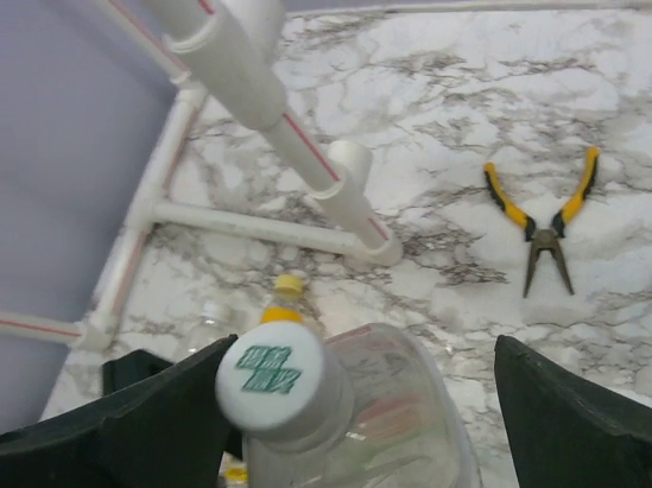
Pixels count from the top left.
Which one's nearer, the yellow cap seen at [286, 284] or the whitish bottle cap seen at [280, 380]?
the whitish bottle cap
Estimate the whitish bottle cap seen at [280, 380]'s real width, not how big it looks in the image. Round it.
3 centimetres
